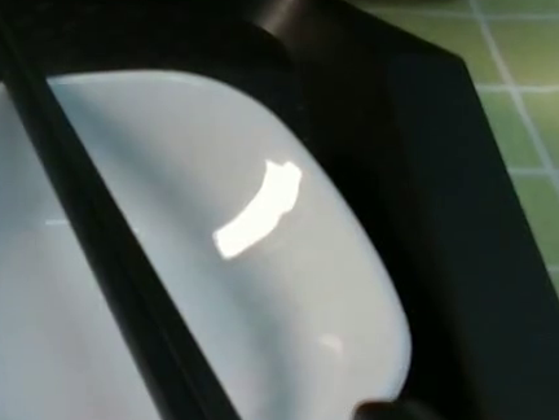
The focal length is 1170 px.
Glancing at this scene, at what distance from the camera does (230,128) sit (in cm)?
29.0

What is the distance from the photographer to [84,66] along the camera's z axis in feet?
1.111

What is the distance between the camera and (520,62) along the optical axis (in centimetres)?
38.7

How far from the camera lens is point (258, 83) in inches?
13.71

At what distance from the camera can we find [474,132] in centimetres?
30.6

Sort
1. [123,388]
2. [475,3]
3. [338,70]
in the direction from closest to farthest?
[123,388] < [338,70] < [475,3]

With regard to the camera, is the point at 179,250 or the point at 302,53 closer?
the point at 179,250

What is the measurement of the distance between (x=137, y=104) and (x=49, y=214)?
0.115 ft

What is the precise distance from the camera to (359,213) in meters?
0.301

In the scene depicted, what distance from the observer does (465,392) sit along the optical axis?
0.246m

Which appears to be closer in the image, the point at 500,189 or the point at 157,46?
the point at 500,189

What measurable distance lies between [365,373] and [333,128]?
100 millimetres

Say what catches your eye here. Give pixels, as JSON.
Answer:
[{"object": "chopsticks", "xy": [117, 262]}]

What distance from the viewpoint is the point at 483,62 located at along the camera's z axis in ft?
1.258

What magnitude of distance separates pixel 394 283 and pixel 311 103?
0.082m

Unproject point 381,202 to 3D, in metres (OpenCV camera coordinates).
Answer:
(0.024, -0.002, 0.295)

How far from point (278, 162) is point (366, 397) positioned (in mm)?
69

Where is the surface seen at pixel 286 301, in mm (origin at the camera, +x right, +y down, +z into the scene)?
(1, 20, 268)
